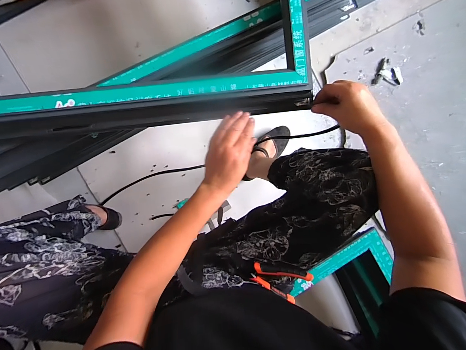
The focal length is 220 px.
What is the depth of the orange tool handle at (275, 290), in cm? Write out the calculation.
Opposite edges: (253, 277), (295, 302)
Actual size ≈ 10.5 cm
Apparent size = √((295 - 253)² + (302 - 277)²) = 49 px
Distance from the camera = focal length × actual size / apparent size = 220 × 10.5 / 49 = 47.1 cm
